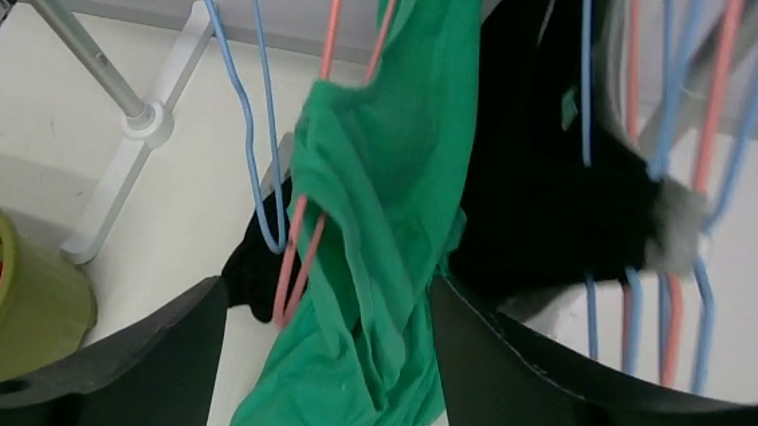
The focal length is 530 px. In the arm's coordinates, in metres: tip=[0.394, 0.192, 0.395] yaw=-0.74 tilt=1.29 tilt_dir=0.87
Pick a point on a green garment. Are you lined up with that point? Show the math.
Green garment: at (345, 394)
Spot straight below the gripper: (376, 395)
Offset right in the picture ~ -0.027 m
Offset up in the picture ~ 0.003 m
Picture right, in the arm's axes = (cos(yaw), sin(yaw)) = (cos(-0.74), sin(-0.74)) = (0.738, -0.674)
Picture up, in the arm's axes = (-sin(yaw), cos(yaw)) = (0.674, 0.738)
Move = offset right * picture right + offset up * picture up = -0.027 * (0.738, -0.674) + 0.003 * (0.674, 0.738) = (-0.018, 0.020) m
New position = tip + move = (0.394, 0.192) + (-0.018, 0.020) = (0.376, 0.212) m
Length of the move = sqrt((-0.018)**2 + 0.020**2) = 0.027 m
Lined up (within 0.02 m)? 0.027 >= 0.02, so no
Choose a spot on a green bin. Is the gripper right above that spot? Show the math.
Green bin: at (40, 314)
Spot straight below the gripper: (376, 395)
Offset right in the picture ~ -0.293 m
Offset up in the picture ~ 0.069 m
Picture right, in the arm's axes = (cos(yaw), sin(yaw)) = (cos(-0.74), sin(-0.74)) = (0.738, -0.674)
Picture up, in the arm's axes = (-sin(yaw), cos(yaw)) = (0.674, 0.738)
Move = offset right * picture right + offset up * picture up = -0.293 * (0.738, -0.674) + 0.069 * (0.674, 0.738) = (-0.170, 0.248) m
New position = tip + move = (0.394, 0.192) + (-0.170, 0.248) = (0.224, 0.440) m
Length of the move = sqrt((-0.170)**2 + 0.248**2) = 0.301 m
Lined up (within 0.02 m)? 0.301 >= 0.02, so no
